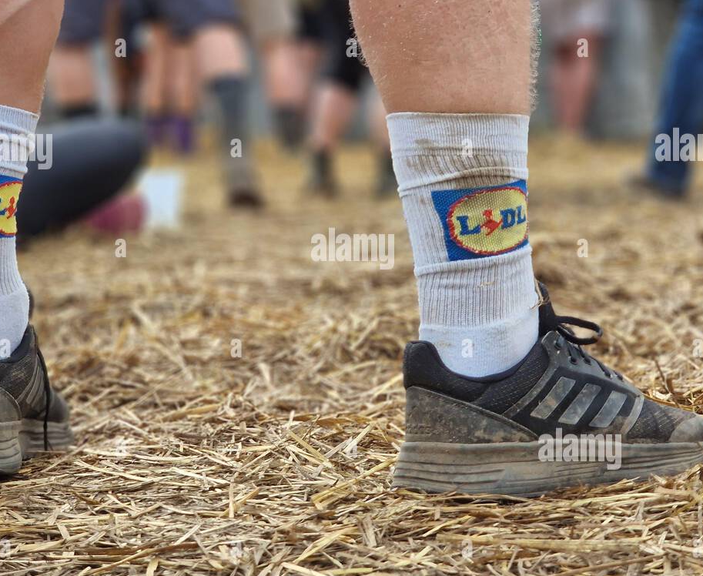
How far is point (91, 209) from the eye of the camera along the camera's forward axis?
2.97 metres

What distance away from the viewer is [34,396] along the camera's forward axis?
4.14ft

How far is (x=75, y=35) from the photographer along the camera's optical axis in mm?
3257

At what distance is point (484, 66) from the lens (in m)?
1.09

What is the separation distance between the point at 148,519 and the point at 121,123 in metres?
2.13

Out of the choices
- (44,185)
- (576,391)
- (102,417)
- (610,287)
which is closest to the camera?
(576,391)

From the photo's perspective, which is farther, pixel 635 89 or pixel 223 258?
pixel 635 89

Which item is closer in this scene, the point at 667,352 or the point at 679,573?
the point at 679,573

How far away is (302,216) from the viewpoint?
3.83m

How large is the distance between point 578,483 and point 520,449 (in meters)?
0.08

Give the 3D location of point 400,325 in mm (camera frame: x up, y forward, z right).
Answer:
(-62, 1779, 81)

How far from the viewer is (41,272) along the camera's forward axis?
256 centimetres

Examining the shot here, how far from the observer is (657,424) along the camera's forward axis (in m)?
1.15

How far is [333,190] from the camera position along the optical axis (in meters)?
4.64

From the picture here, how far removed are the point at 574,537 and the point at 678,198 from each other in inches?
107

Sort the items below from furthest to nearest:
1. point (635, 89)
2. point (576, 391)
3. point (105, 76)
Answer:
point (635, 89) → point (105, 76) → point (576, 391)

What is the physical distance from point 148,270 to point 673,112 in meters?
1.90

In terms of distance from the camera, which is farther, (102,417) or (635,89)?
(635,89)

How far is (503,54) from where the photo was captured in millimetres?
1092

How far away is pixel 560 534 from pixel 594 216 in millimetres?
2344

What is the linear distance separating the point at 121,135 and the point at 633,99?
18.2ft

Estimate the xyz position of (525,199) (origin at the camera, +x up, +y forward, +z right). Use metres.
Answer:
(0.10, 1.16, 0.19)

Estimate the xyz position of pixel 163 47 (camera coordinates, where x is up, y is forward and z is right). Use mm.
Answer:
(1472, 6513, -1150)
